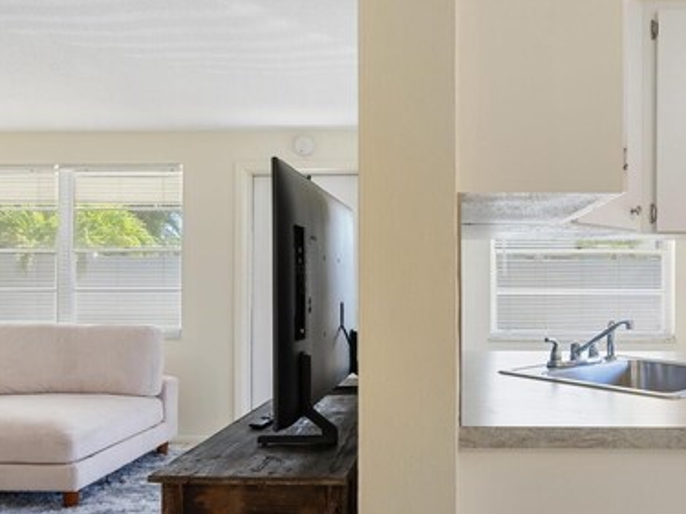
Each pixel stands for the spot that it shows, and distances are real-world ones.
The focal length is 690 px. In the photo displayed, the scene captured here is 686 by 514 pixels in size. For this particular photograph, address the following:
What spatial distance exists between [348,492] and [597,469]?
0.53 metres

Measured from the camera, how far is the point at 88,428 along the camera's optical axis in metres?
3.88

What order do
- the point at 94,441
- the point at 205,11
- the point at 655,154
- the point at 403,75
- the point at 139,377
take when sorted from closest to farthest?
the point at 403,75, the point at 655,154, the point at 205,11, the point at 94,441, the point at 139,377

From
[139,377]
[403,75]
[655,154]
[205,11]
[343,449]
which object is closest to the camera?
[403,75]

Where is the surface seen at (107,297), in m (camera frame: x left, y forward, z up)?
(1.74, 5.46, -0.31)

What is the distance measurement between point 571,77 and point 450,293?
0.51 metres

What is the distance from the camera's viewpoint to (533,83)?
1.40 m

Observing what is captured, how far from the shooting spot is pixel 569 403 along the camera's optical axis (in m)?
1.64

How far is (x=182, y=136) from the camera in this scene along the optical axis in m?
5.33

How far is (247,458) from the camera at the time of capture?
1.63 metres

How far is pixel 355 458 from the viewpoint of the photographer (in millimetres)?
1627

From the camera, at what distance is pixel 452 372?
1.34 m

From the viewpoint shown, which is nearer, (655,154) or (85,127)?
(655,154)

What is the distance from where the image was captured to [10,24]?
3280mm

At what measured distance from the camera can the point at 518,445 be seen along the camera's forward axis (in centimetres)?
140

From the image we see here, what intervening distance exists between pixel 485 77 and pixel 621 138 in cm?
31

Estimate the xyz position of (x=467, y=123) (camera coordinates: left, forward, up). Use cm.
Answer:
(-26, 141, 27)

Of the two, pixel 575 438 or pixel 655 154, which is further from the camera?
pixel 655 154

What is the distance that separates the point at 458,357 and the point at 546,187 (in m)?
0.39

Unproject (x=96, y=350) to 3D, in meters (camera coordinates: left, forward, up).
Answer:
(1.56, 4.68, -0.61)

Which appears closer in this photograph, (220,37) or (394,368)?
(394,368)

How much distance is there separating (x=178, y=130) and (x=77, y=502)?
2677 millimetres

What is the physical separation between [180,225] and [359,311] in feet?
13.8
